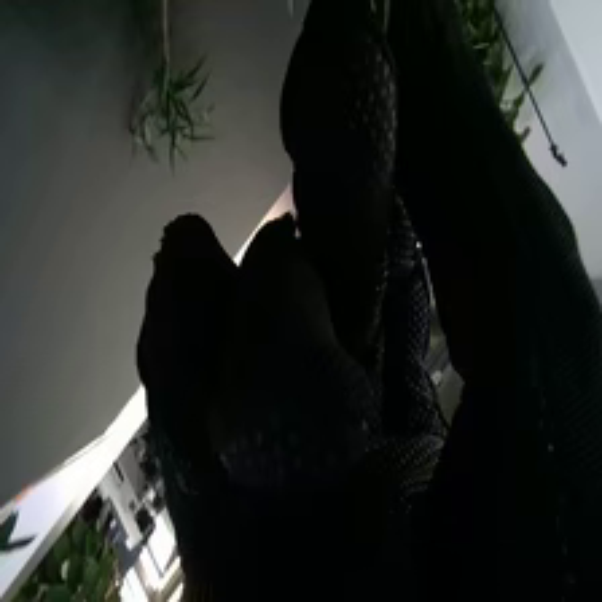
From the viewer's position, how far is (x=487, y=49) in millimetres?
1983

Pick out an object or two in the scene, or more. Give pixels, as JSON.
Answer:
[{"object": "leafy sprig", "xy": [170, 111]}]
